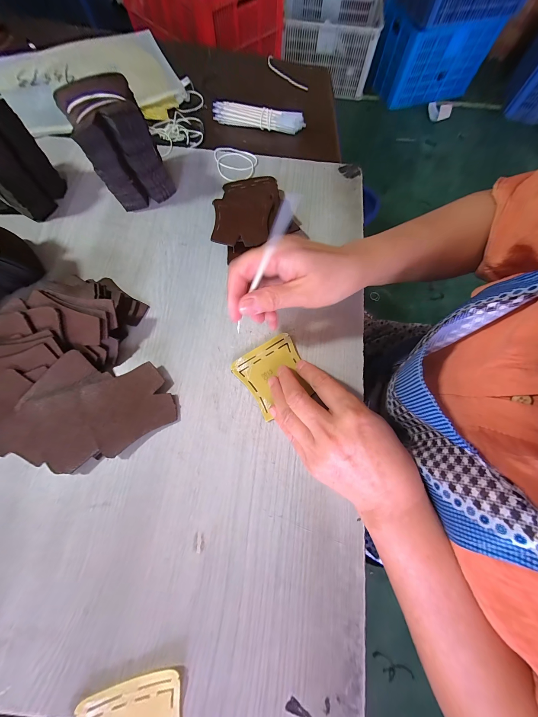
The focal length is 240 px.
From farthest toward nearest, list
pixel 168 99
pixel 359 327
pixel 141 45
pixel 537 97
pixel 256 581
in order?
pixel 537 97, pixel 141 45, pixel 168 99, pixel 359 327, pixel 256 581

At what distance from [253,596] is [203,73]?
0.798 meters

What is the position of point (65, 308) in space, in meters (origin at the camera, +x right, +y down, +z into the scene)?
(-0.206, -0.051, 0.244)

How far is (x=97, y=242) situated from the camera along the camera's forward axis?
1.059 ft

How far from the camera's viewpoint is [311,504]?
0.233 metres

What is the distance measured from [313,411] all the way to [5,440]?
30.0cm

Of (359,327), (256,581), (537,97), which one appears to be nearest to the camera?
(256,581)

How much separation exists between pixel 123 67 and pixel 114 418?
593 millimetres

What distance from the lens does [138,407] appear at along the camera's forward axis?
247mm

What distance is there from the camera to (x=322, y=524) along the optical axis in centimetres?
22.8

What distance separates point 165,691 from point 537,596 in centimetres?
27.1

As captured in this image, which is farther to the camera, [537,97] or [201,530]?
[537,97]

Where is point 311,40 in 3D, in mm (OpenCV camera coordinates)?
(277, -2090, 1585)

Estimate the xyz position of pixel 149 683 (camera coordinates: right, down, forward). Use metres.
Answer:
(-0.095, 0.257, 0.191)

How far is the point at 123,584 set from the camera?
0.697 feet

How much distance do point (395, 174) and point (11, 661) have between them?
2182 mm

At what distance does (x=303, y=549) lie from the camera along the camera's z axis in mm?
224

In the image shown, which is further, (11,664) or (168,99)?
(168,99)

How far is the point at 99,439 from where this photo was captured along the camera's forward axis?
236 mm

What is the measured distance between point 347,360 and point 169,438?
21.0 cm

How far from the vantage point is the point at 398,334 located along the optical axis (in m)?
0.464

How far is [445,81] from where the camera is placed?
1.724 meters

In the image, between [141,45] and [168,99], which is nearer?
[168,99]
